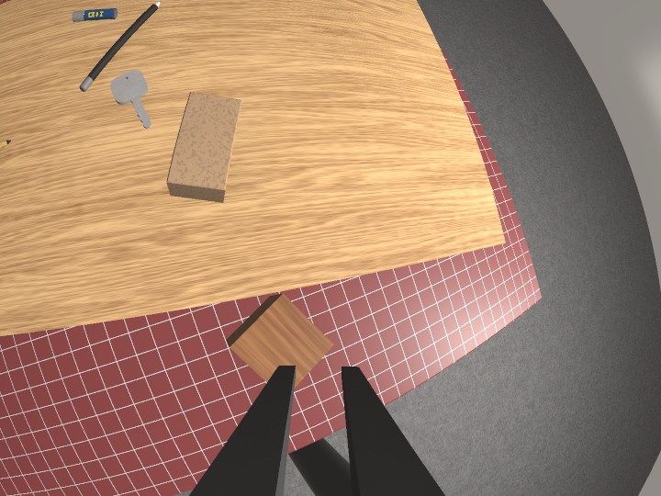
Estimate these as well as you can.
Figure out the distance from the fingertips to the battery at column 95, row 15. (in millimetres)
329 mm
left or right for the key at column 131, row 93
Left
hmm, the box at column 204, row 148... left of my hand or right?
Left
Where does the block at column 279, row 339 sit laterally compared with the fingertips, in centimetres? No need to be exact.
Left: 2 cm
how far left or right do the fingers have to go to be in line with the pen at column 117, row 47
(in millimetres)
Left: 165 mm
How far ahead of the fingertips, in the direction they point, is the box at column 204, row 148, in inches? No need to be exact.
4 in
